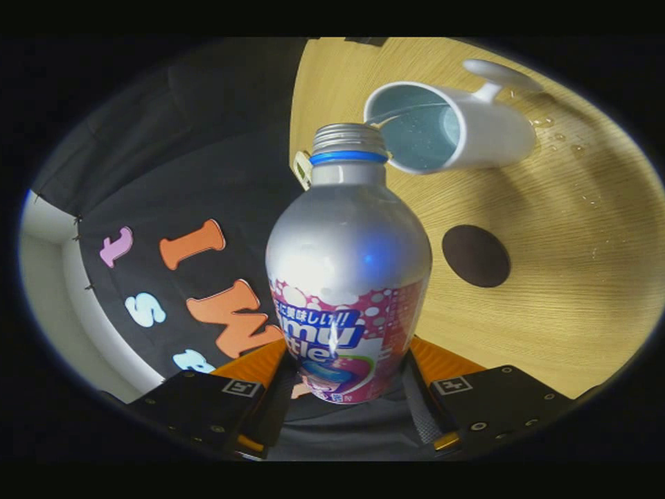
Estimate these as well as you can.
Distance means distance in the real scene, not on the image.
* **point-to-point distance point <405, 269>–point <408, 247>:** 0.8 cm.
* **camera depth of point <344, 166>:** 7.4 cm.
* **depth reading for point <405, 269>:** 6.9 cm.
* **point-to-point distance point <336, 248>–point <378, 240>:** 1.3 cm.
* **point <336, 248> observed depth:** 6.5 cm.
